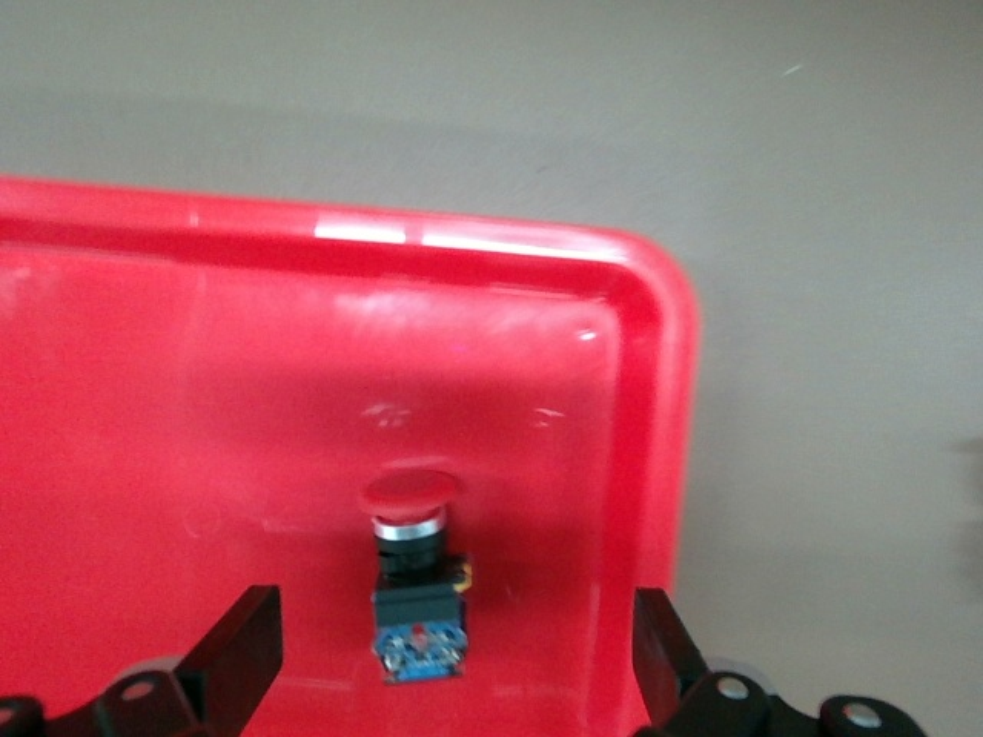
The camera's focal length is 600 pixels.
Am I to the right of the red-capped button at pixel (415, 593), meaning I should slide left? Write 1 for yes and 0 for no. 1
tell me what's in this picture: an open black gripper is over a shiny red plastic tray on a plain grey surface, with a red push button switch with a black and blue body lying in the tray.
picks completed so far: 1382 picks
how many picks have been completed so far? 1382 picks have been completed so far.
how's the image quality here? a bit soft and grainy, with some glare
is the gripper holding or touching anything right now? no, the jaws are open and not holding anything.
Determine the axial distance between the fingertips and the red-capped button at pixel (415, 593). Close to 6.0cm.
